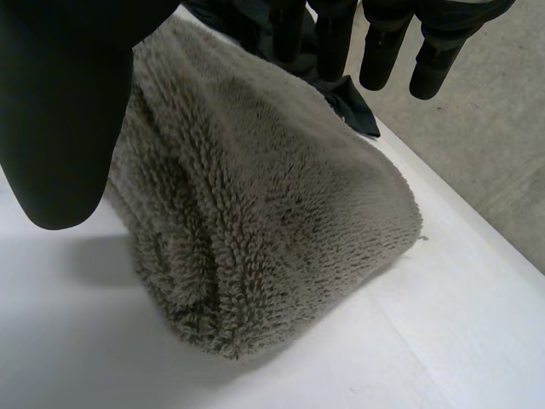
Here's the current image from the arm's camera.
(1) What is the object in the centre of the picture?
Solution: It is a folded, fluffy cloth resembling a towel.
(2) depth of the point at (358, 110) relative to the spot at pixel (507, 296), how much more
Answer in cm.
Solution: 20 centimetres
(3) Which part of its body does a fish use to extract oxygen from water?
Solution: Its gills
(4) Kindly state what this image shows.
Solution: The image shows a robotic gripper with black fingers positioned above a folded, plush cloth on a white surface.
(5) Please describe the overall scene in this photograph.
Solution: A folded, grey-brown cloth with a fluffy texture rests on a white surface, with the black fingers of a gripper visible along the top and left of the view. Some dark material lies behind the cloth, and a plain grey floor can be seen at the upper right.
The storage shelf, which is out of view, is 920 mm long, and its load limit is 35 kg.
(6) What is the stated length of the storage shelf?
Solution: 920 mm
